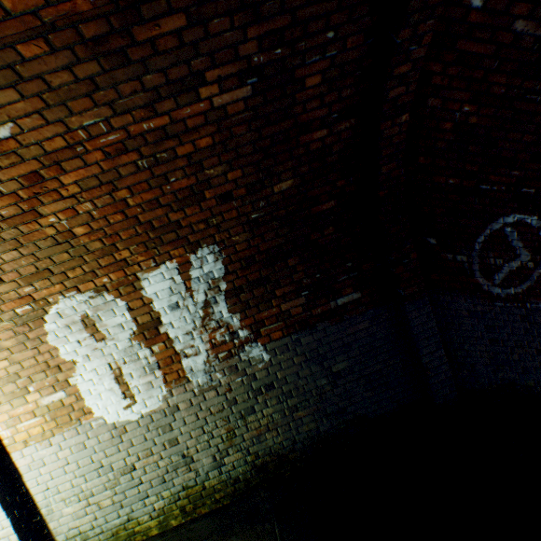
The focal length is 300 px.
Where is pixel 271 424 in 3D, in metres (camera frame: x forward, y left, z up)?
(3.56, -0.01, -1.82)

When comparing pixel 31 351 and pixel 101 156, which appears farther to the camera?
pixel 31 351

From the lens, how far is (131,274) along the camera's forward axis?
2.96 meters

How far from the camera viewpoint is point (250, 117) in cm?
232

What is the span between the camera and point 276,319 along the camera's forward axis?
3.41 m

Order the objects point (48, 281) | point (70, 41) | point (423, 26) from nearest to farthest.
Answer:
point (70, 41)
point (423, 26)
point (48, 281)

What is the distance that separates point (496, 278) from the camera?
3658 mm

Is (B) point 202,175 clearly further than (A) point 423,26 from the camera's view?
Yes

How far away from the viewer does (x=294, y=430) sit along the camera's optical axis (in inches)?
142

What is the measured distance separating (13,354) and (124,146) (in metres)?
2.53

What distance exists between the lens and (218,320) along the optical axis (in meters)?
3.32

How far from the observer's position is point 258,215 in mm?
2993

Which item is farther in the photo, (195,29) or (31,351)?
(31,351)

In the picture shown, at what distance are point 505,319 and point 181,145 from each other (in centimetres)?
419

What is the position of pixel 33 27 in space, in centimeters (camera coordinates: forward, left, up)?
(126, 103, 106)

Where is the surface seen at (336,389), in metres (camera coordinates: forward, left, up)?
(3.61, -0.78, -1.42)

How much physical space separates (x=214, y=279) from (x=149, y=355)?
112 centimetres

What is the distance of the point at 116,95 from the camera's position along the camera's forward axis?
1.83m

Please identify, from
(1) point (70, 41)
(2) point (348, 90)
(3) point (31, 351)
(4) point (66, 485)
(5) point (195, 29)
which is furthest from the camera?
(4) point (66, 485)

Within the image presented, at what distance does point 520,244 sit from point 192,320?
12.9 feet

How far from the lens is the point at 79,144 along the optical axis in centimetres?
202

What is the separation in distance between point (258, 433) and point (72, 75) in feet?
12.1

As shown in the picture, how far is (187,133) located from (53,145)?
2.93 feet
